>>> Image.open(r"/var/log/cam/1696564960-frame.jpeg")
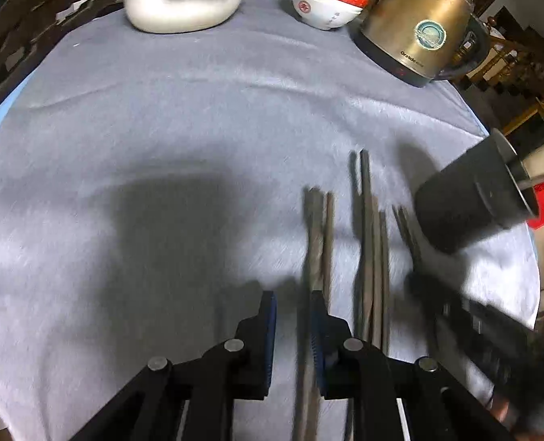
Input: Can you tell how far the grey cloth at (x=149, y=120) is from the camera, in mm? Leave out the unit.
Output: 164
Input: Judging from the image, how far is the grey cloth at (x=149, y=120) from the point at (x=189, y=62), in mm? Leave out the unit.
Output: 90
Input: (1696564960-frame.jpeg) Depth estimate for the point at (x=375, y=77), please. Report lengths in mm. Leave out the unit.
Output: 282
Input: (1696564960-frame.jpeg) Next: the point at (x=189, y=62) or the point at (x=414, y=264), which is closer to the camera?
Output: point at (x=414, y=264)
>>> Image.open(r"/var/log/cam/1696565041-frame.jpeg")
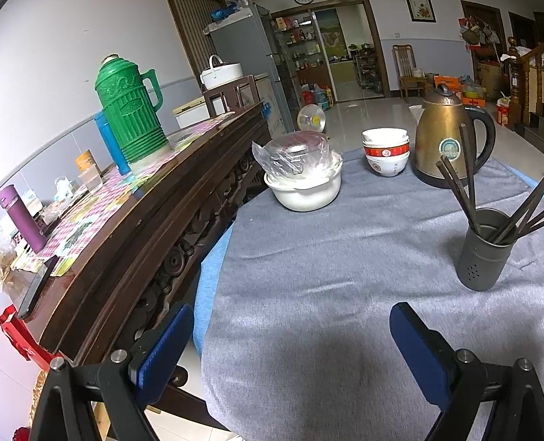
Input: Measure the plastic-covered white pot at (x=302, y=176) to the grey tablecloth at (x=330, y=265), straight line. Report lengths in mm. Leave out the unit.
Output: 189
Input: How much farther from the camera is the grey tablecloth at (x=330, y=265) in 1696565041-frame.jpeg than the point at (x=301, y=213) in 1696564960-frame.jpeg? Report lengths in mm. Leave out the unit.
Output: 246
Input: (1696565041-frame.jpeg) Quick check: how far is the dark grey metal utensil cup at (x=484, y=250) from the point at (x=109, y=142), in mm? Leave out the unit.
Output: 888
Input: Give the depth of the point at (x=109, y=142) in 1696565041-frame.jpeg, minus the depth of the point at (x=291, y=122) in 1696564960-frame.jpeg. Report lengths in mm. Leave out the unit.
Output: 402
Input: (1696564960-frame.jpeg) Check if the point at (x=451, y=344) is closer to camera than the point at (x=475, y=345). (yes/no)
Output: No.
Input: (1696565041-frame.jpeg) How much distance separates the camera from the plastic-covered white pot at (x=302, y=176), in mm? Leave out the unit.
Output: 493
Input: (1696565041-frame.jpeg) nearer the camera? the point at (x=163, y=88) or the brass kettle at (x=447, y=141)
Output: brass kettle at (x=447, y=141)
